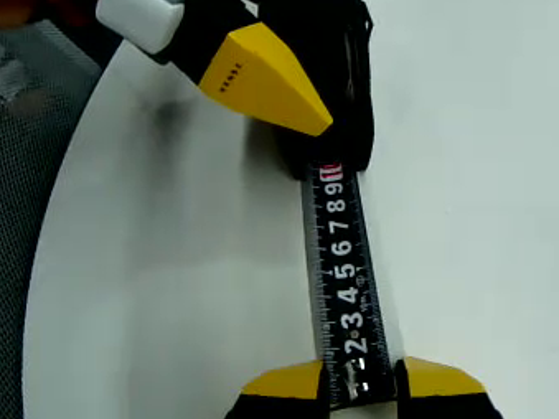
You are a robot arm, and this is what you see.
1. Depth estimate for point (159, 106), please.
9.3 in.
2. What depth would a depth sensor at the camera report for point (241, 175)?
7.3 in.
3. Who is nearer to the camera, point (289, 294) or point (455, 66)?
Point (289, 294).
